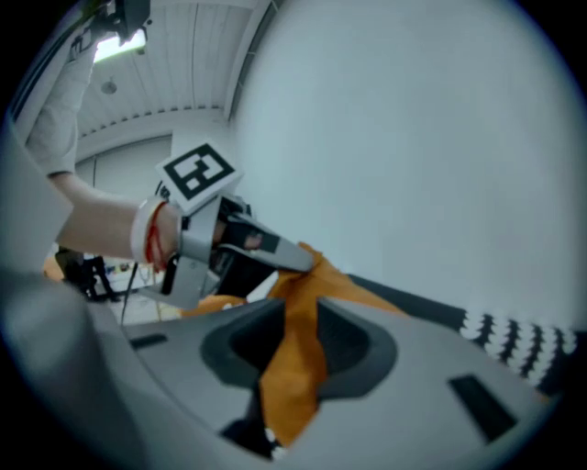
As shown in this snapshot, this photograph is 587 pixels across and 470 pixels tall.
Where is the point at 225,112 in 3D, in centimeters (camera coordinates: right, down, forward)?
(-118.0, -197.2, 171.6)

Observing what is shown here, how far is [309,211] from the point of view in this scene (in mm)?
611

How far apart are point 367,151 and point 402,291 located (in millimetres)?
386

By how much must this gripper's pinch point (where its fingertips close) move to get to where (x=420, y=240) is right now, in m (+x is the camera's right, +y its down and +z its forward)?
(0.292, -0.031, 0.148)

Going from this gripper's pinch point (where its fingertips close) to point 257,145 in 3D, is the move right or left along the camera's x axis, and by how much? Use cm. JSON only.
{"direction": "left", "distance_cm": 33.8}

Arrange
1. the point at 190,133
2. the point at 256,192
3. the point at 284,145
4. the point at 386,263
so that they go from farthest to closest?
the point at 190,133 → the point at 256,192 → the point at 284,145 → the point at 386,263

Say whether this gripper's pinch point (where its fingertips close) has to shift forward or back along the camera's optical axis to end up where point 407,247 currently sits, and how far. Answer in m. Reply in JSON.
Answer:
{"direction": "forward", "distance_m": 0.177}

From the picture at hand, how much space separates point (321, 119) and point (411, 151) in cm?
35.6

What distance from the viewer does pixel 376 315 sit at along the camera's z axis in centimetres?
6.7

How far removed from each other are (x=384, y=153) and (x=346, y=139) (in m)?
0.143

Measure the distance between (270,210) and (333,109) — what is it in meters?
0.780

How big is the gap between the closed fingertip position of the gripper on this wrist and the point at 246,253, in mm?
55

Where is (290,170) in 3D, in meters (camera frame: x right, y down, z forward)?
(-0.032, -0.322, 0.693)

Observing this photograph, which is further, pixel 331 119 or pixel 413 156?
pixel 331 119

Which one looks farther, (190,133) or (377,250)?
(190,133)

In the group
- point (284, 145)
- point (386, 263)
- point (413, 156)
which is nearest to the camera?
point (413, 156)

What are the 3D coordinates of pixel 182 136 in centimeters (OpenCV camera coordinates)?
(-184.9, -153.9, 158.4)

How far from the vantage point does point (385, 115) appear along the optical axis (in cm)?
25.1

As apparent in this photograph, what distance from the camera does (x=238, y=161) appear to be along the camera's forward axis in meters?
1.854

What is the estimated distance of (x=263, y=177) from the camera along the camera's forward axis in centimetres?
104.7

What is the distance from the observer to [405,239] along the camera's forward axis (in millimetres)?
286

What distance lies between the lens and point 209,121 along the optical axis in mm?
1758

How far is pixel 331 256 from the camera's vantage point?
529mm

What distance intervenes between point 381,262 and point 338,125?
0.450 metres

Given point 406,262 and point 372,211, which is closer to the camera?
point 406,262

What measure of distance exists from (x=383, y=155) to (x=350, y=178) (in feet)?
0.399

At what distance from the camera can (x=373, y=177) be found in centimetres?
33.1
